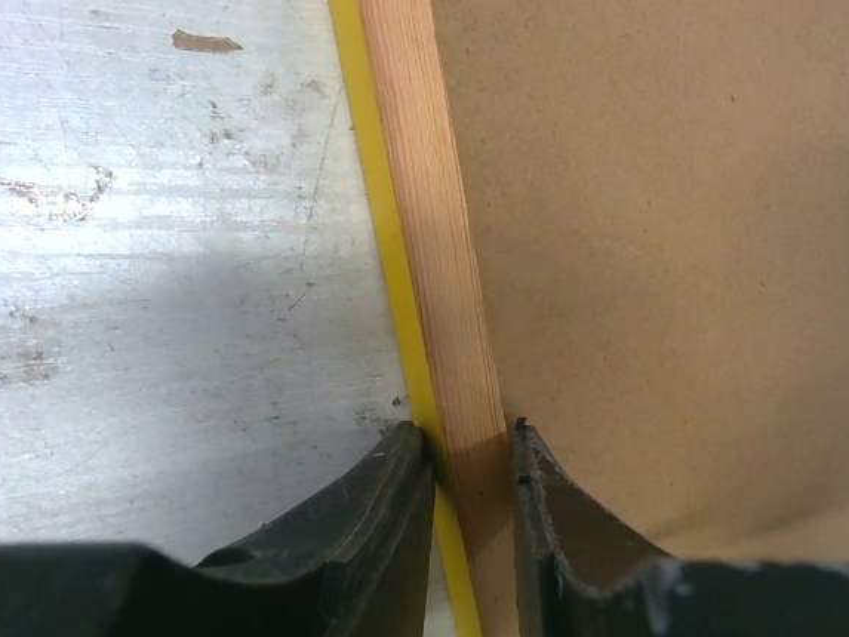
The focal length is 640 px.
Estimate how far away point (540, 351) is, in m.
0.157
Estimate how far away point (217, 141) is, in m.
0.129
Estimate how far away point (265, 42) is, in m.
0.131
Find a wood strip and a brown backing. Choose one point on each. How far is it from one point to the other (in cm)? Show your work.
Wood strip: at (474, 399), depth ≈ 14.8 cm
Brown backing: at (793, 185), depth ≈ 18.3 cm
Offset across the image ≈ 10.8 cm
Depth offset = 18.3 - 14.8 = 3.5 cm
Distance = sqrt(offset across the image^2 + depth offset^2) = sqrt(10.8^2 + 3.5^2) = 11.4 cm
